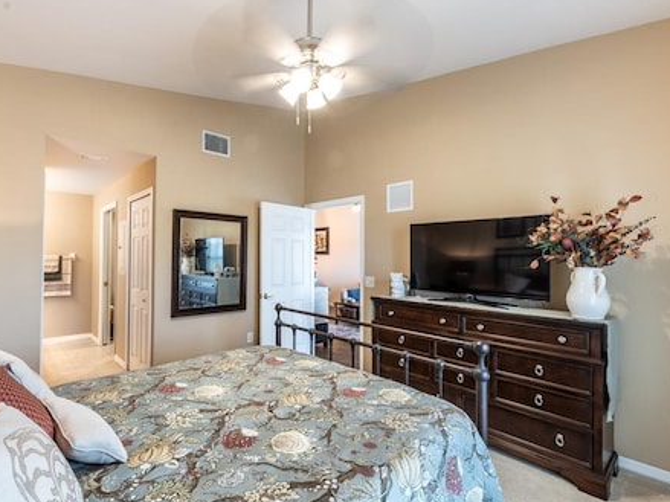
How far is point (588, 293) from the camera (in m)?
2.541
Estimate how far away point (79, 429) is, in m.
1.259
